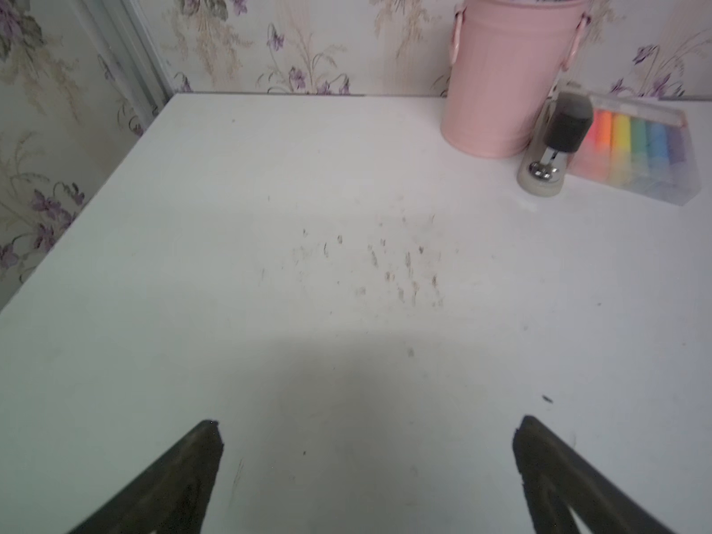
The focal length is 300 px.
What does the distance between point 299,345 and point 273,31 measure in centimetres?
36.7

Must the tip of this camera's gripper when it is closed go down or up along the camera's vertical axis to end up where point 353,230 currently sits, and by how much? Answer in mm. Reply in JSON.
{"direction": "up", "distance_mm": 78}

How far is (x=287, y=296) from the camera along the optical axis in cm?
22.0

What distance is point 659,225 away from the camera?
229 millimetres

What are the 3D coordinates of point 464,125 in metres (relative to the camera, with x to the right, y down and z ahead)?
(0.108, -0.131, 0.289)

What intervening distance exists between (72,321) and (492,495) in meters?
0.29

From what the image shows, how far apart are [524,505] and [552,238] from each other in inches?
6.85

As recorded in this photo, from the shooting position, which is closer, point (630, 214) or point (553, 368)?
point (553, 368)

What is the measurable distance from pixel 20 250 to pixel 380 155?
0.34m

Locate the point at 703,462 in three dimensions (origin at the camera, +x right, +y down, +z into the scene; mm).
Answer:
(173, 91, 140)

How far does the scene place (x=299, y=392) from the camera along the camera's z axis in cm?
18.0

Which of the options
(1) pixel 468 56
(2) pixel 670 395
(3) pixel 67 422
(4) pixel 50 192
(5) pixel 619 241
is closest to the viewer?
(2) pixel 670 395

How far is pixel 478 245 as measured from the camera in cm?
23.1

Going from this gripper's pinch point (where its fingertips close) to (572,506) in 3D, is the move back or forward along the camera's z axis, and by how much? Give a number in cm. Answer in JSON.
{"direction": "back", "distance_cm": 2.9}

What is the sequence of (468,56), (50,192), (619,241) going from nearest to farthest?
(619,241), (468,56), (50,192)

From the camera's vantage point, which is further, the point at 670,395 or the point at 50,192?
the point at 50,192

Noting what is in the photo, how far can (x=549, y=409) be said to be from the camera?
6.33 inches

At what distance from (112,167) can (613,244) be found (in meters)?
0.53

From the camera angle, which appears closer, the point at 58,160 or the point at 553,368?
the point at 553,368

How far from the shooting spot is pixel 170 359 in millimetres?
200

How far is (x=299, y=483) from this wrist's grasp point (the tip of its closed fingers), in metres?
0.09

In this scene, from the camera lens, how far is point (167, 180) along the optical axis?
0.31m

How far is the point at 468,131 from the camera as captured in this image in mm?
288

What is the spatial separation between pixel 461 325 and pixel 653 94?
425mm

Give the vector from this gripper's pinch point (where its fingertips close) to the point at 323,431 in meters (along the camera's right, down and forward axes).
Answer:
(-0.023, 0.035, 0.071)

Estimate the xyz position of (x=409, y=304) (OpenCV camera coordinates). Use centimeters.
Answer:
(3.8, 2.4, 20.8)

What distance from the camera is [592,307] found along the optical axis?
193 mm
